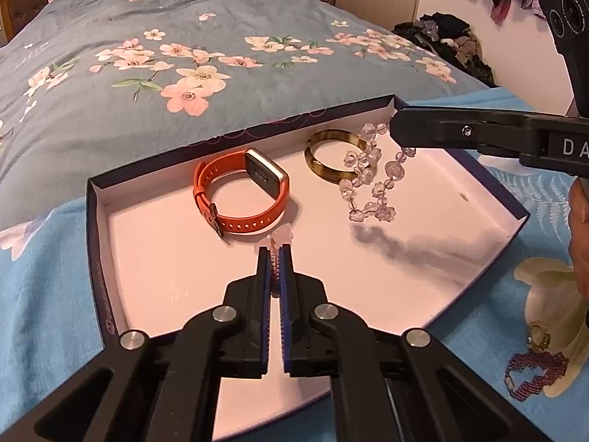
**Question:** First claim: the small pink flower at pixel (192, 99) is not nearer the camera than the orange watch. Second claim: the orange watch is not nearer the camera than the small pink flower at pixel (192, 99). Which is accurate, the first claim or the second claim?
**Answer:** The first claim

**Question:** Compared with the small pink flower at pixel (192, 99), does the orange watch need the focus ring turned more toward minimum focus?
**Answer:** Yes

